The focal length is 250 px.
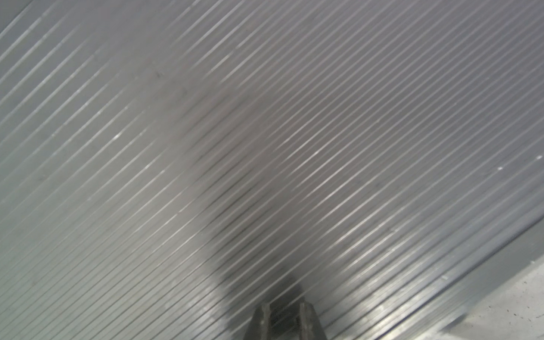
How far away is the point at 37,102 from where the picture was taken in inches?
4.06

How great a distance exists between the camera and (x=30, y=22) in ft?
0.33

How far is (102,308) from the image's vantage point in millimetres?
111

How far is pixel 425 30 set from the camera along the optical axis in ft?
0.31

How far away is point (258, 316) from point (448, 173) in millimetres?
89

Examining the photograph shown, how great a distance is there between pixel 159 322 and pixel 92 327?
0.097 feet

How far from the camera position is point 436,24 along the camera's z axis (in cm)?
9.5

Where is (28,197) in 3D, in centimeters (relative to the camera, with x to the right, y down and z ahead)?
(-10.3, 1.1, 10.6)

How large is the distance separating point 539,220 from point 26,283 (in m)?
0.22

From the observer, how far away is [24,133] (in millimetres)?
104

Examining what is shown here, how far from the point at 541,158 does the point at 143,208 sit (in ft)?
0.52

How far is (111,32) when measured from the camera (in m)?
0.10

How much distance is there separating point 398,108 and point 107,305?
0.15 metres

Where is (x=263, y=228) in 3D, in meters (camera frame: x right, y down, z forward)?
(-0.003, 0.024, 0.109)

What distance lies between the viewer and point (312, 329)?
0.08 m

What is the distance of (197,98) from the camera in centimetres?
10.2

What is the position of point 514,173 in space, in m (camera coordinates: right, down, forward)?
(0.094, 0.001, 0.097)

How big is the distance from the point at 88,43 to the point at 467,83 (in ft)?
0.49
